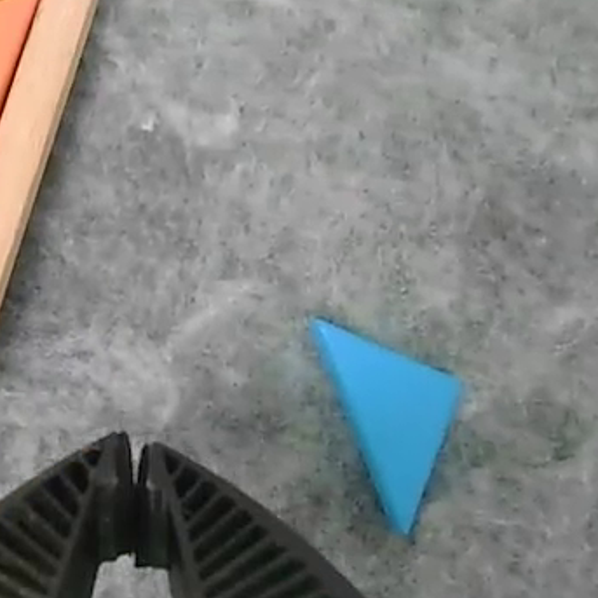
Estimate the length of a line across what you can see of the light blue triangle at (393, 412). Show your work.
Real size ~ 2.6 cm
Endpoints: (350, 430), (461, 385)
Size in the image = sqrt((461 - 350)**2 + (430 - 385)**2) = 120 px
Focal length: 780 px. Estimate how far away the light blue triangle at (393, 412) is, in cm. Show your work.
Distance from the camera = focal length * real size / size in the image = 780 * 2.6 / 120 = 16.9 cm
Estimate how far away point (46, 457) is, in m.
0.160
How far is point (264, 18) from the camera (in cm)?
17.3
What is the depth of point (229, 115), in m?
0.170
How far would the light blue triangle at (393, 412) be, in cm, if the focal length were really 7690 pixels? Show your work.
Distance from the camera = focal length * real size / size in the image = 7690 * 2.6 / 120 = 166.6 cm
